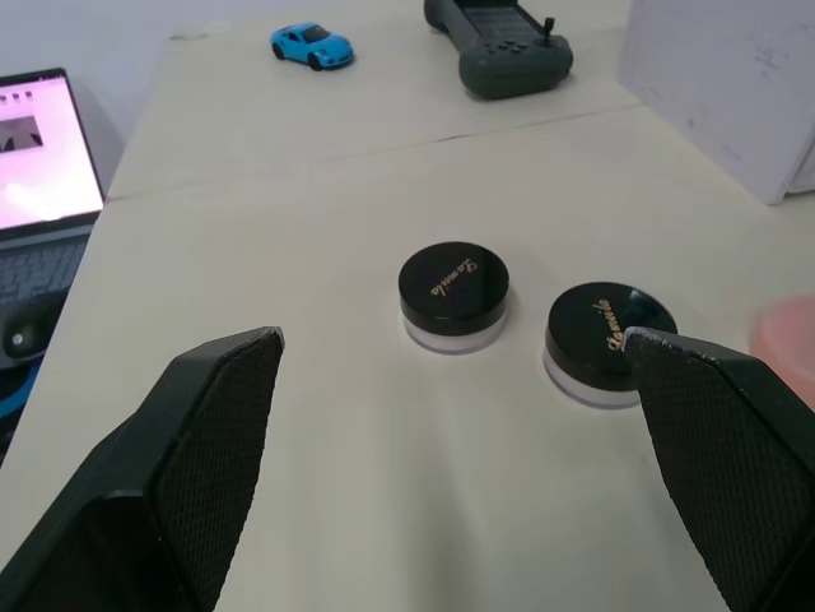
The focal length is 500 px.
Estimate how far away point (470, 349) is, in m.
0.233
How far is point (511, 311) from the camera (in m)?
0.250
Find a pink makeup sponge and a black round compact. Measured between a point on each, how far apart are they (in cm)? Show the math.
Pink makeup sponge: pixel (782, 341), depth ≈ 20.3 cm
Black round compact: pixel (453, 283), depth ≈ 23.2 cm
Gap in the image plane ≈ 13.6 cm
Depth gap = 23.2 - 20.3 = 2.9 cm
Distance = sqrt(gap in the image plane^2 + depth gap^2) = sqrt(13.6^2 + 2.9^2) = 13.9 cm
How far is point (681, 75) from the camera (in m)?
0.344
